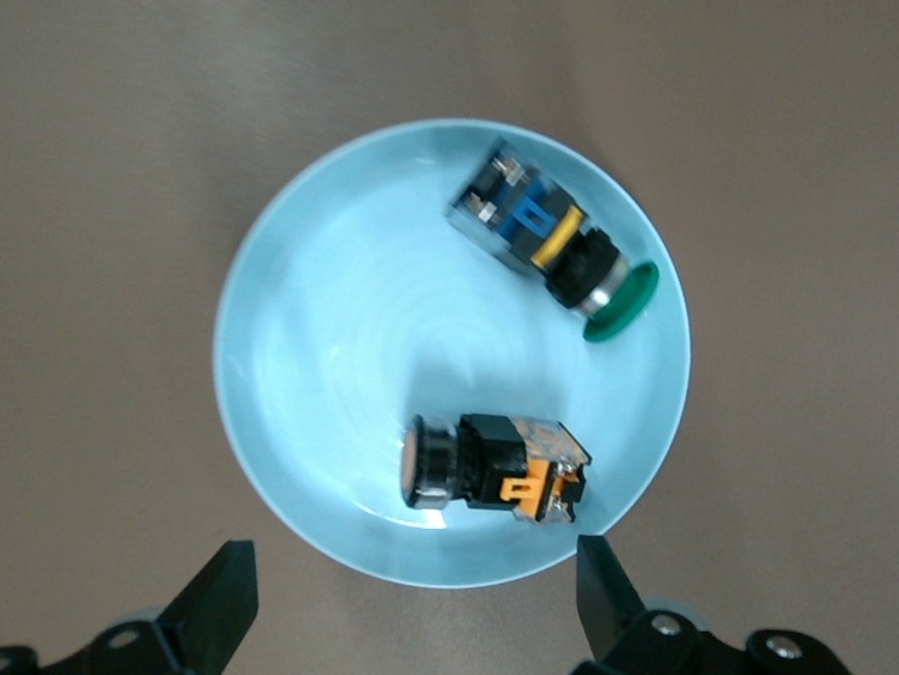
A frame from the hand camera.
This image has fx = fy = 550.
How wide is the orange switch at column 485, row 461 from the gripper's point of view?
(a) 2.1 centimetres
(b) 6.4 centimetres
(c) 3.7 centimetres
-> c
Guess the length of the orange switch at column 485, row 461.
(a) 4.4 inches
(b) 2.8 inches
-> b
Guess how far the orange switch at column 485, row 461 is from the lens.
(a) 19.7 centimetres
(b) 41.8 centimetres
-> a
